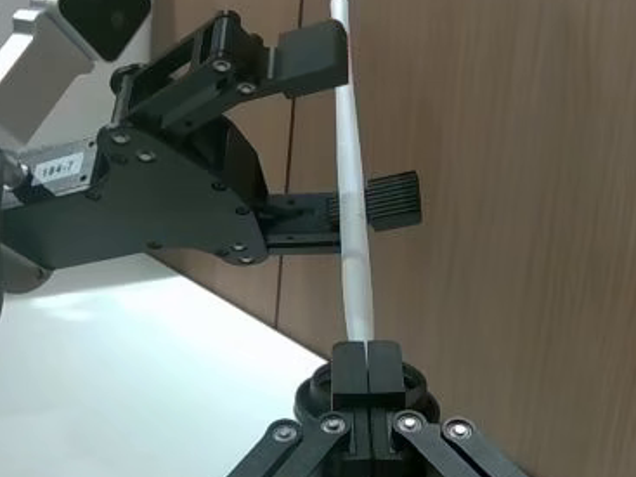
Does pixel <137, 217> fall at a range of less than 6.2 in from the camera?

No.

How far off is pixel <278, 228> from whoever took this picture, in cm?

24.8 cm.

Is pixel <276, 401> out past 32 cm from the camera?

Yes.

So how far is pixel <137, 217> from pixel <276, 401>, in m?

0.417 m.

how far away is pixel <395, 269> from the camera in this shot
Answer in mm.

630 mm.

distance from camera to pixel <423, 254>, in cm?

60.0 cm.

